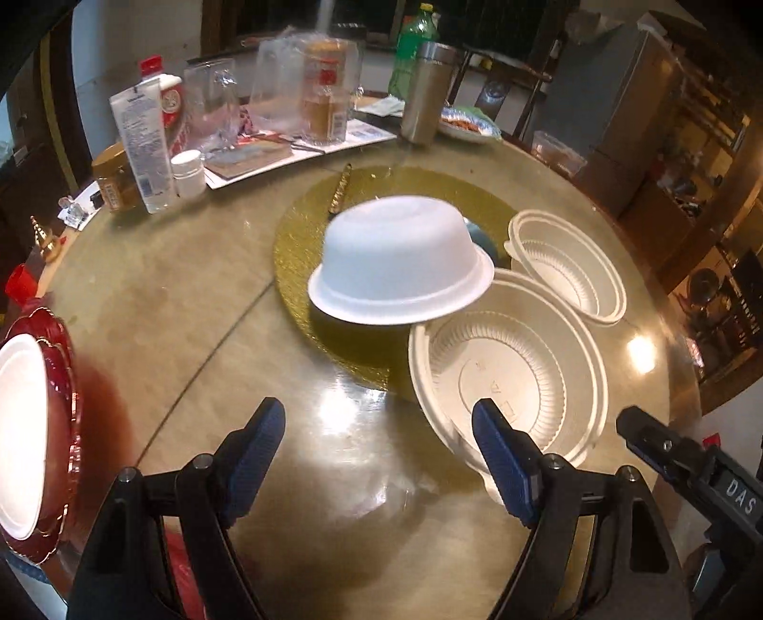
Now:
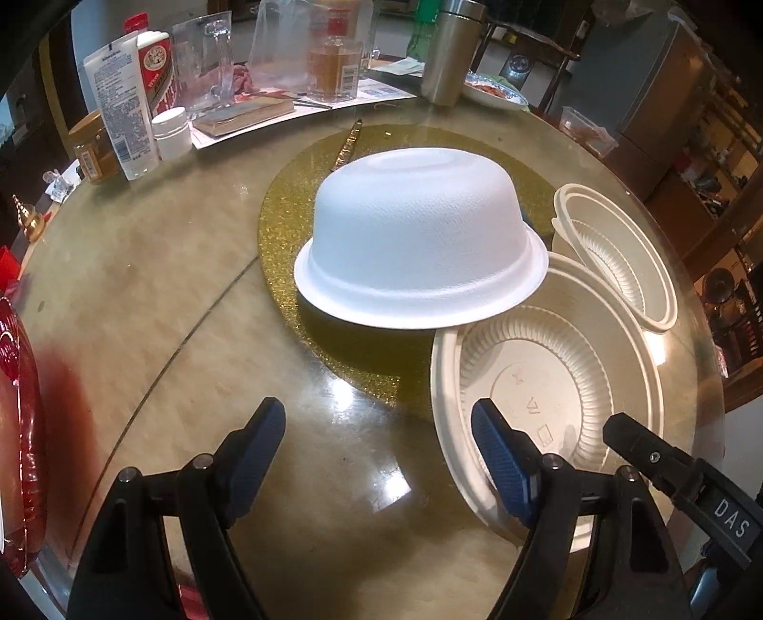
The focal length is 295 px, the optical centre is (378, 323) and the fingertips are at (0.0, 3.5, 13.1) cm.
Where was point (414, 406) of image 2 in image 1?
[402, 392]
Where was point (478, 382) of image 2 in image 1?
[449, 369]
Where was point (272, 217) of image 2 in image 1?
[283, 251]
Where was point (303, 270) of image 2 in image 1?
[315, 289]
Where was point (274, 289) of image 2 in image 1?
[290, 307]
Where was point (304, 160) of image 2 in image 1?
[305, 201]
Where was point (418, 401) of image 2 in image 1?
[405, 387]
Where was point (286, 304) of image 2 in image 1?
[301, 318]
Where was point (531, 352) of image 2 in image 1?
[493, 347]
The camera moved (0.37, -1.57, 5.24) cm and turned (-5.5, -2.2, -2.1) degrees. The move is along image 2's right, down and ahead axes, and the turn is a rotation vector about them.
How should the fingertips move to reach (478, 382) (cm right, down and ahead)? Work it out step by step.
In image 1: (449, 369)
Lens distortion: small
With the camera's turn undone = (449, 369) rotated by (5.5, 2.2, 2.1) degrees = (459, 343)
Parallax in y = 343 - 382 = -39 px
Pixels from centre = 343 - 323 = 20 px
Depth = (focal length * move down - pixels from centre * move ahead) / parallax = (295 * (-1.57) - 20 * 5.24) / (-39) = (-463.15 - 104.8) / (-39) = -567.95 / (-39) = 14.6 cm
Right of the camera ≈ 5.2 cm
Down from the camera ≈ 3.1 cm
From the fingertips = (right, down, depth) - fingertips = (5.2, 3.1, 14.6) - (0.0, 3.5, 13.1) = (5.2, -0.4, 1.5) cm
Would closing now pinch that exact spot? no
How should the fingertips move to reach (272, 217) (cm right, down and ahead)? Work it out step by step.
In image 1: (283, 251)
Lens distortion: too large to triangulate
Depth by eye ≈ 19.4 cm
Right of the camera ≈ -7.7 cm
Down from the camera ≈ -7.6 cm
From the fingertips = (right, down, depth) - fingertips = (-7.7, -7.6, 19.4) - (0.0, 3.5, 13.1) = (-7.7, -11.1, 6.3) cm
Would closing now pinch that exact spot? no
